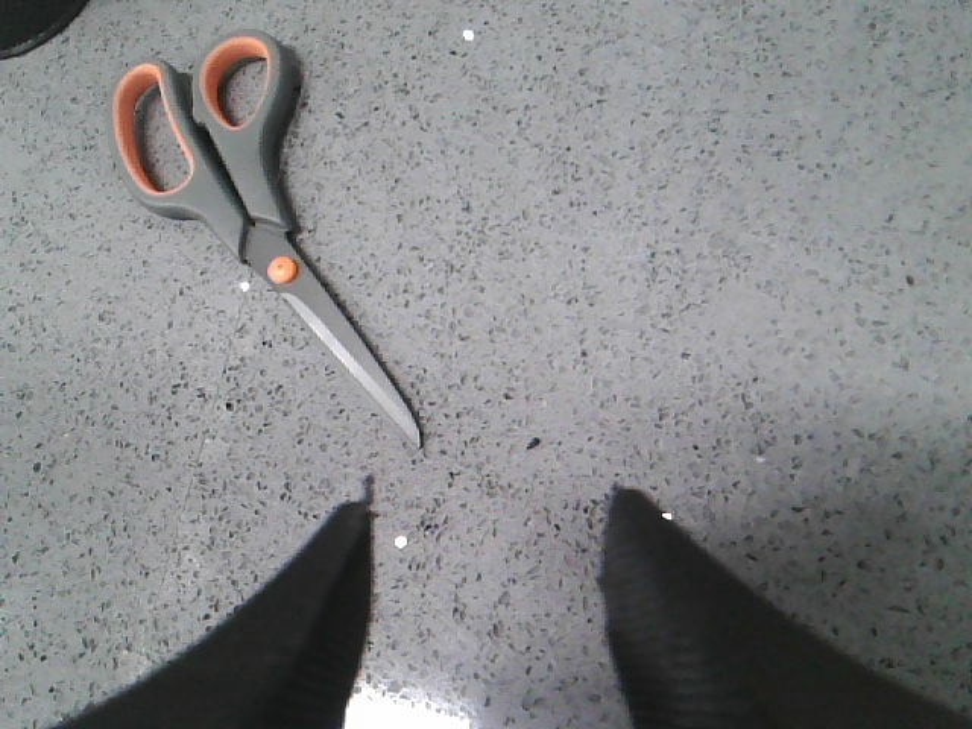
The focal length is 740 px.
Is it a move to the right to line the TCP up with the scissors at column 231, row 190? Answer yes or no.
no
How far is the scissors at column 231, row 190 beyond where the jaws currently end, along the gripper axis?
approx. 182 mm
In the image, to point at the scissors at column 231, row 190, up or down for the end effector?
up
